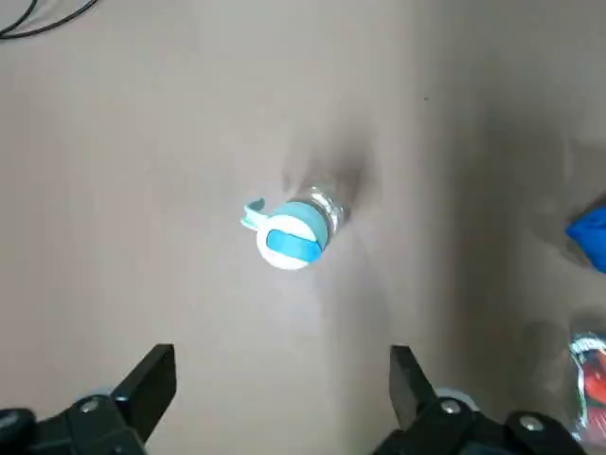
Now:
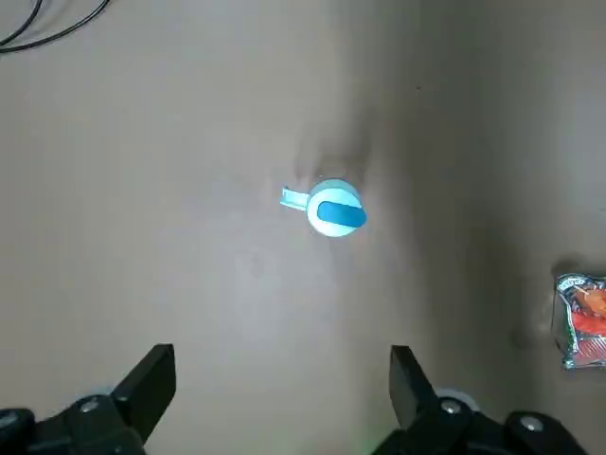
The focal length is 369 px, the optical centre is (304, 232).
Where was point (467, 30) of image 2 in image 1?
[489, 35]
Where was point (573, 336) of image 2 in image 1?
[583, 407]
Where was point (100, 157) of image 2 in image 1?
[91, 151]
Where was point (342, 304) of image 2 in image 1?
[321, 329]
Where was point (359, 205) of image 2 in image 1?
[316, 234]
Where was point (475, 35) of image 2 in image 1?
[499, 41]
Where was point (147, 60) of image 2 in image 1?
[138, 53]
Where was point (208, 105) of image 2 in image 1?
[196, 105]
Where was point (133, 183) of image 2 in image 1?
[120, 179]
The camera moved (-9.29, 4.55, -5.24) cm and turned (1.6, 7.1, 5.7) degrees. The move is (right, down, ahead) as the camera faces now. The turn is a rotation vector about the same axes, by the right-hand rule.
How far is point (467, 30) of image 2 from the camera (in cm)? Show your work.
Same point in image 1: (489, 35)
Lens distortion: small
With the camera's turn undone = (489, 35) rotated by (-1.6, -7.1, -5.7) degrees = (414, 43)
Disparity in x = 414 − 467 = -53 px
Pixels from centre = 414 − 304 = 110 px
Depth = (focal length × move right − pixels from centre × move ahead) / disparity = (369 × (-9.29) − 110 × (-5.24)) / (-53) = (-3428.01 − (-576.4)) / (-53) = -2851.61 / (-53) = 53.8 cm
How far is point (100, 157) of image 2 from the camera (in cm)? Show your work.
Same point in image 1: (91, 151)
Lens distortion: small
With the camera's turn undone = (91, 151) rotated by (-1.6, -7.1, -5.7) degrees = (19, 181)
Disparity in x = 19 − 100 = -81 px
Pixels from centre = 19 − 304 = -285 px
Depth = (focal length × move right − pixels from centre × move ahead) / disparity = (369 × (-9.29) − (-285) × (-5.24)) / (-81) = (-3428.01 − 1493.4) / (-81) = -4921.41 / (-81) = 60.8 cm
